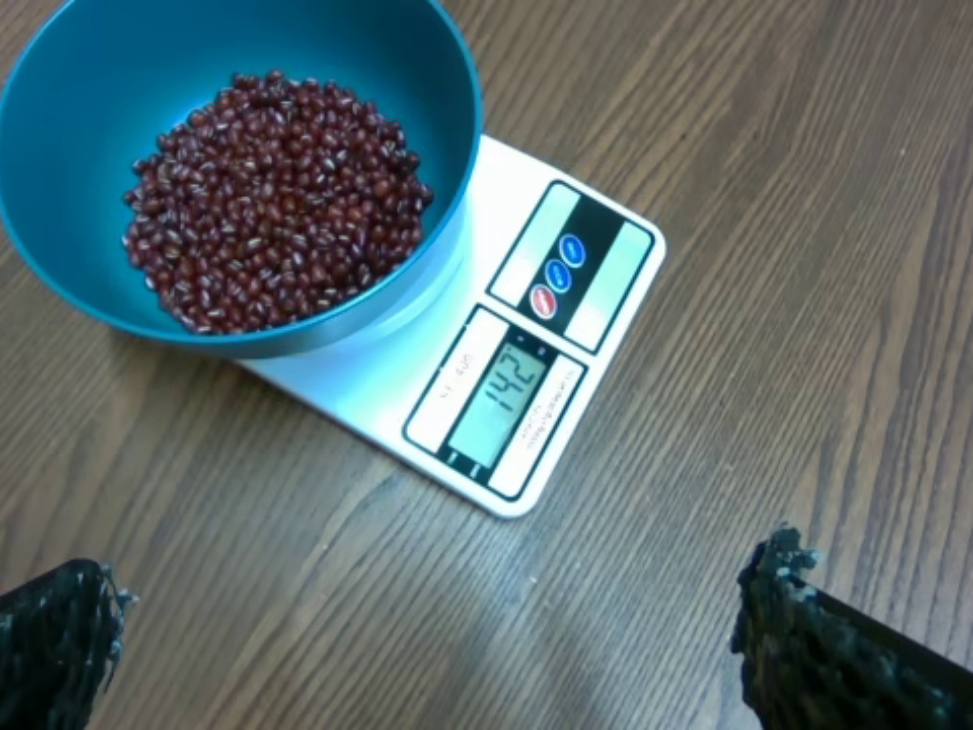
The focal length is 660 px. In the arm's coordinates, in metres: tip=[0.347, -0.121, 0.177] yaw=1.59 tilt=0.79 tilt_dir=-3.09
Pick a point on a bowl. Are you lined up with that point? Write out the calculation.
Bowl: at (69, 244)
Spot straight below the gripper: (448, 598)
Offset right in the image: about -0.137 m
Offset up in the image: about 0.122 m
Image right, in the arm's axes = (cos(yaw), sin(yaw)) = (cos(1.59), sin(1.59)) = (-0.019, 1.000)
Image up, in the arm's axes = (-sin(yaw), cos(yaw)) = (-1.000, -0.019)
Move = offset right * image right + offset up * image up = -0.137 * (-0.019, 1.000) + 0.122 * (-1.000, -0.019) = (-0.119, -0.139) m
New position = tip + move = (0.347, -0.121) + (-0.119, -0.139) = (0.228, -0.260) m
Length of the move = sqrt((-0.119)^2 + (-0.139)^2) = 0.183 m
Lined up (within 0.02 m)? 0.183 >= 0.02, so no
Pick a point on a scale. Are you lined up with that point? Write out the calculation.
Scale: at (564, 335)
Spot straight below the gripper: (448, 598)
Offset right in the image: about 0.051 m
Offset up in the image: about 0.109 m
Image right, in the arm's axes = (cos(yaw), sin(yaw)) = (cos(1.59), sin(1.59)) = (-0.019, 1.000)
Image up, in the arm's axes = (-sin(yaw), cos(yaw)) = (-1.000, -0.019)
Move = offset right * image right + offset up * image up = 0.051 * (-0.019, 1.000) + 0.109 * (-1.000, -0.019) = (-0.110, 0.049) m
New position = tip + move = (0.347, -0.121) + (-0.110, 0.049) = (0.237, -0.072) m
Length of the move = sqrt((-0.110)^2 + 0.049^2) = 0.120 m
Lined up (within 0.02 m)? 0.120 >= 0.02, so no
